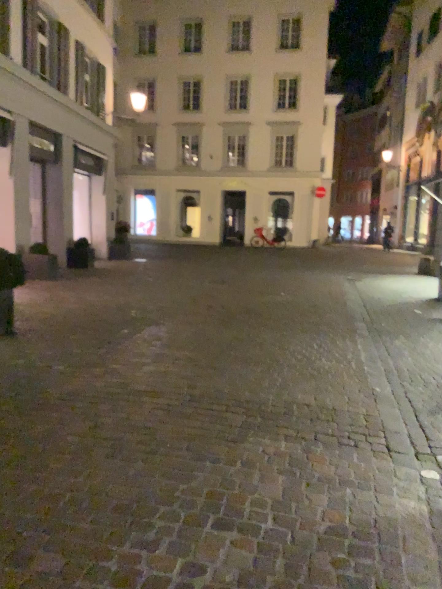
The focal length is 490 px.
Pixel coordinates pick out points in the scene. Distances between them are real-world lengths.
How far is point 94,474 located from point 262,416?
4.13ft

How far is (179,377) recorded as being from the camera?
4.12 meters

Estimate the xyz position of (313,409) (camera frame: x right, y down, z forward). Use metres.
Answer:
(0.67, 0.88, 3.58)

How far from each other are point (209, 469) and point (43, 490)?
847mm

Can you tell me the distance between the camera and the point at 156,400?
3621 millimetres

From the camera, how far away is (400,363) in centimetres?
479

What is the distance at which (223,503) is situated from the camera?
2352 millimetres

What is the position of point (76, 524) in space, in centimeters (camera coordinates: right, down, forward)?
(-64, 104, 218)

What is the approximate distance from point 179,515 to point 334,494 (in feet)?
2.60

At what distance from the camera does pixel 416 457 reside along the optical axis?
116 inches

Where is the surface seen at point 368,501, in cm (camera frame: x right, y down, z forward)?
(74, 106, 245)

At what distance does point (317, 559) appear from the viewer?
203 centimetres

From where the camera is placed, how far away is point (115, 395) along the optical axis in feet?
12.1

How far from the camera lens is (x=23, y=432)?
308 cm

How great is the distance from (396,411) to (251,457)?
1.39 meters

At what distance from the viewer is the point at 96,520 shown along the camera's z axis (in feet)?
7.25
